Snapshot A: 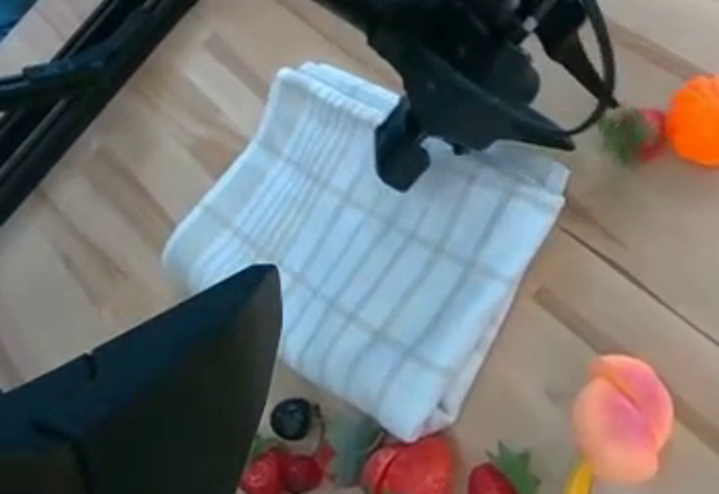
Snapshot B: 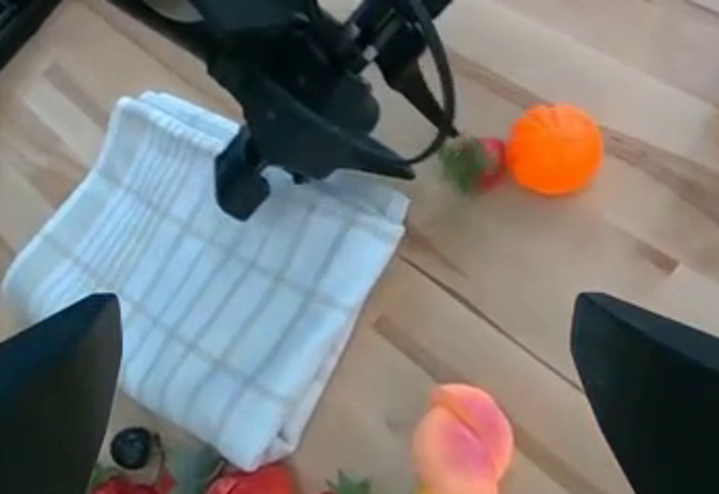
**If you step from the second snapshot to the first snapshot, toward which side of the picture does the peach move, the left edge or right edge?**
Right edge

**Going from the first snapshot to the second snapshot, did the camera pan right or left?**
Right

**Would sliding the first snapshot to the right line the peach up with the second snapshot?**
No

